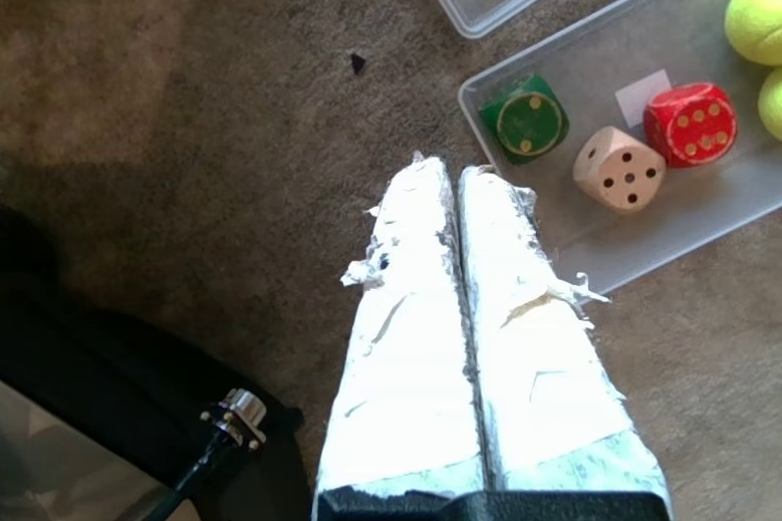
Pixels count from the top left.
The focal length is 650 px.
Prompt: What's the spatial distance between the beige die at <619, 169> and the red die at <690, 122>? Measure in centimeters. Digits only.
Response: 5.6

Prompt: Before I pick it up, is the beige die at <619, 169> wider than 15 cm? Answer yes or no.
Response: no

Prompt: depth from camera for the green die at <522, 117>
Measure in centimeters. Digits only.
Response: 44.5

